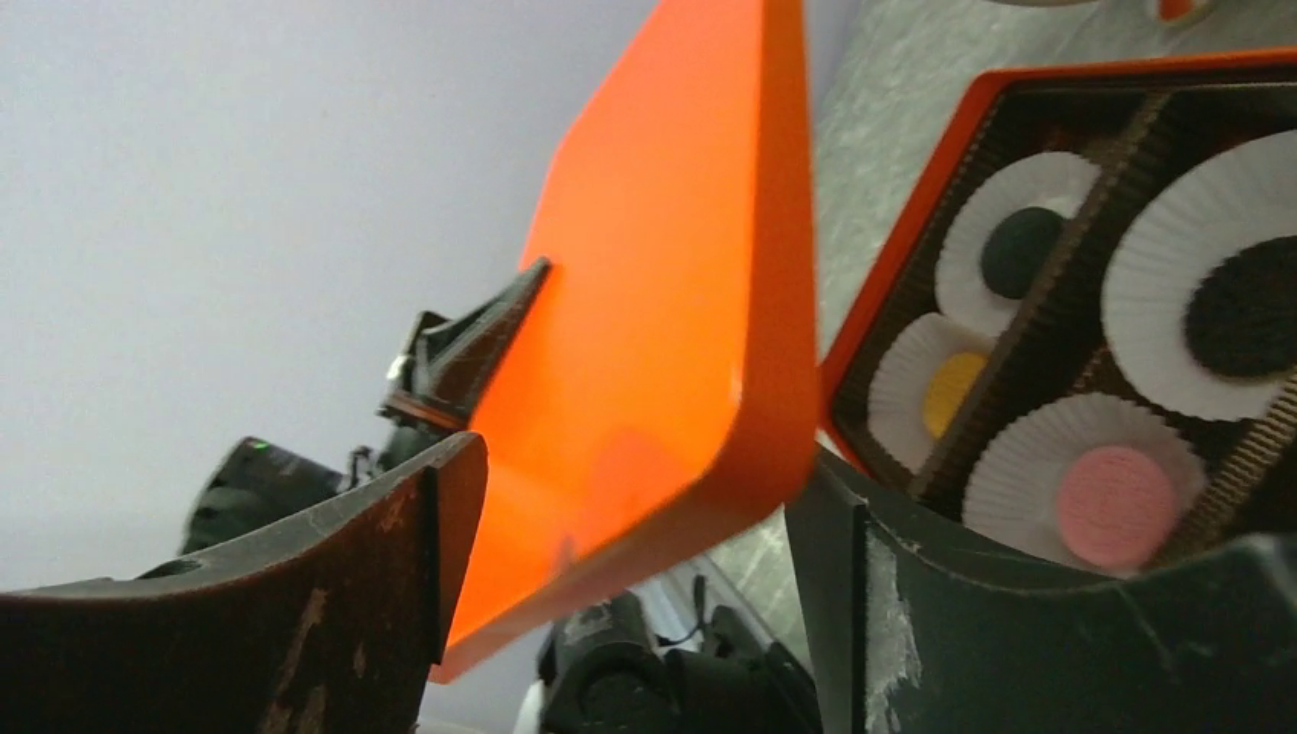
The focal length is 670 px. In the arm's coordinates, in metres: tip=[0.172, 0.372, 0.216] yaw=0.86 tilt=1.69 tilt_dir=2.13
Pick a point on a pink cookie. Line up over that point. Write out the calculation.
Pink cookie: at (1118, 513)
Going straight down, the gripper lands at: (635, 447)
Error right in the picture ≈ -0.003 m
Error up in the picture ≈ 0.057 m, ignoring height (the point only appears below the landing spot because of the viewpoint)
Picture right, in the arm's axes = (cos(yaw), sin(yaw)) = (cos(0.86), sin(0.86)) = (0.652, 0.758)
Picture up, in the arm's axes = (-sin(yaw), cos(yaw)) = (-0.758, 0.652)
Move = error right × picture right + error up × picture up = -0.003 × (0.652, 0.758) + 0.057 × (-0.758, 0.652) = (-0.045, 0.035) m
Goal = tip + move = (0.172, 0.372) + (-0.045, 0.035) = (0.127, 0.407) m
Distance to move = √((-0.045)² + 0.035²) = 0.057 m
Already lined up (within 0.02 m)? 0.057 ≥ 0.02, so no
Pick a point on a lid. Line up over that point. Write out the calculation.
Lid: at (646, 416)
Going straight down, the gripper lands at: (635, 447)
Error right in the picture ≈ 0.015 m
Error up in the picture ≈ -0.010 m, ignoring height (the point only appears above the landing spot because of the viewpoint)
Picture right, in the arm's axes = (cos(yaw), sin(yaw)) = (cos(0.86), sin(0.86)) = (0.652, 0.758)
Picture up, in the arm's axes = (-sin(yaw), cos(yaw)) = (-0.758, 0.652)
Move = error right × picture right + error up × picture up = 0.015 × (0.652, 0.758) + (-0.010) × (-0.758, 0.652) = (0.017, 0.005) m
Goal = tip + move = (0.172, 0.372) + (0.017, 0.005) = (0.189, 0.377) m
Distance to move = √(0.017² + 0.005²) = 0.018 m
Already lined up (within 0.02 m)? 0.018 < 0.02, so yes
